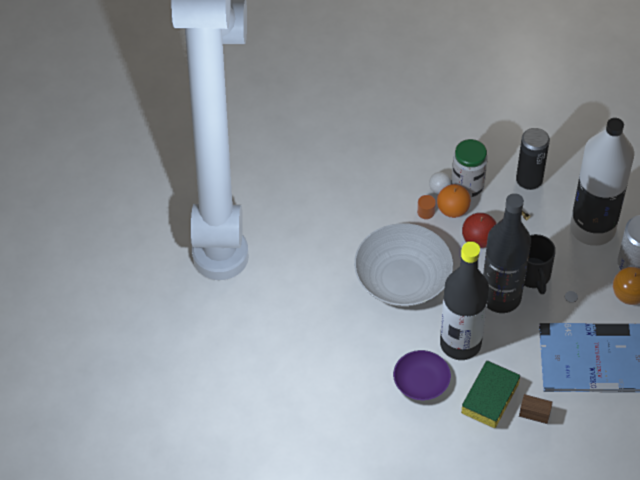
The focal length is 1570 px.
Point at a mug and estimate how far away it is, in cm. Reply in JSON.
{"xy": [540, 263], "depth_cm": 285.0}
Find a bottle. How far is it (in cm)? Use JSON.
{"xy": [602, 185], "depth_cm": 280.9}
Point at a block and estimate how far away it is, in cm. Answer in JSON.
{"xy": [535, 409], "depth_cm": 273.3}
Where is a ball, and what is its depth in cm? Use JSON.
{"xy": [439, 181], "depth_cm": 300.6}
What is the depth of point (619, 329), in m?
2.846
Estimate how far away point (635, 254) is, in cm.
285.7
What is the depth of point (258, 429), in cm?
275.7
